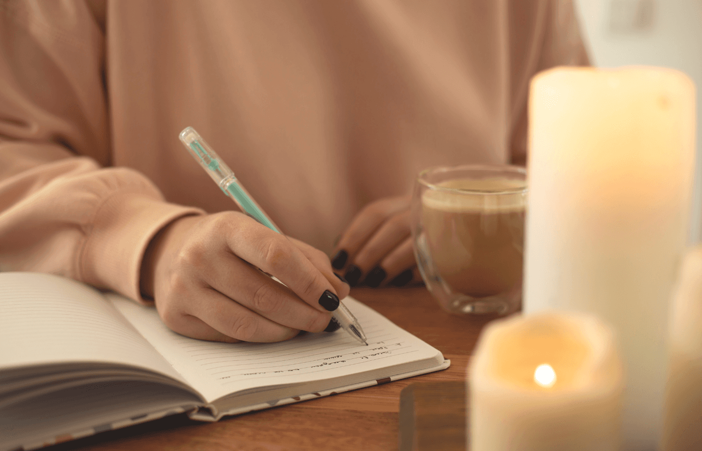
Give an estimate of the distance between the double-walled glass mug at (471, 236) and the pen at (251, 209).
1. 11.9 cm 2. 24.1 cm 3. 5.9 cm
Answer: 1.
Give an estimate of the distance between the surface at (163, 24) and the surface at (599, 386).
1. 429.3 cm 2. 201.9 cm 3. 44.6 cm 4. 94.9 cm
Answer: 3.
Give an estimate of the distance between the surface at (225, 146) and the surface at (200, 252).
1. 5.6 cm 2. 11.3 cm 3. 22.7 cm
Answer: 3.
